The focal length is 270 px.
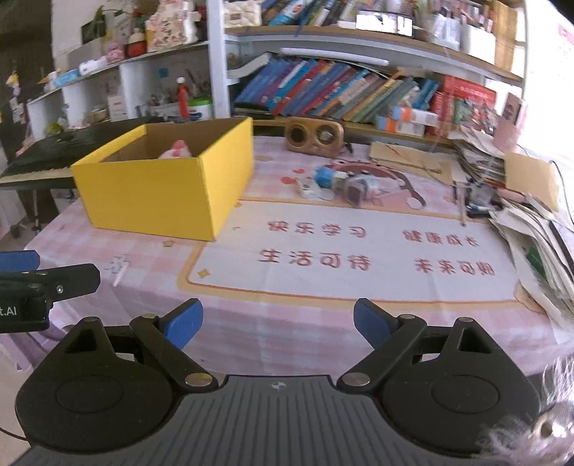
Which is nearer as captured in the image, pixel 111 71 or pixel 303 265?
pixel 303 265

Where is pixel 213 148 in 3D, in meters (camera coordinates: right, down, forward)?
(-0.079, -0.111, 0.310)

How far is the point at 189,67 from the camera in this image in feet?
2.91

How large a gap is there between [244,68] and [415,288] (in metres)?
0.72

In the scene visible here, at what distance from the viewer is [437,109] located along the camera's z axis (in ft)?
2.11

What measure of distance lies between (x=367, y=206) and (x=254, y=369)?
305 mm

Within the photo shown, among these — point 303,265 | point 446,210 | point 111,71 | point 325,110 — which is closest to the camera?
point 303,265

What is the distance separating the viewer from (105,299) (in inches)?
12.11

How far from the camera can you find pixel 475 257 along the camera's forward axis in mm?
316

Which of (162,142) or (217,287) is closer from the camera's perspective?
(217,287)

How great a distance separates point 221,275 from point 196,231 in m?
0.08

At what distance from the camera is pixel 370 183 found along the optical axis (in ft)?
1.35

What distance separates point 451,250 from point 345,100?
581 mm

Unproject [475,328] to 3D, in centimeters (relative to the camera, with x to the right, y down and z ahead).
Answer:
(6.8, 3.1, 6.9)

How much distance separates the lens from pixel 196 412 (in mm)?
45

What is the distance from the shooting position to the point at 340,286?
28.8 centimetres

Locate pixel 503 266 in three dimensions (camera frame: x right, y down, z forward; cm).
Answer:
(34.1, 4.3, 29.5)

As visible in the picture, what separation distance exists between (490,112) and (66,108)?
1.65 m

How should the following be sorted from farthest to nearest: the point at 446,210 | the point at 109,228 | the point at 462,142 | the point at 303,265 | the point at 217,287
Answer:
1. the point at 462,142
2. the point at 446,210
3. the point at 109,228
4. the point at 303,265
5. the point at 217,287

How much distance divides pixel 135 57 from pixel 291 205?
0.82m

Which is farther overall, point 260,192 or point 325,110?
point 325,110

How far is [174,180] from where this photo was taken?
0.30 meters

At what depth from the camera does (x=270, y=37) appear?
64.6cm
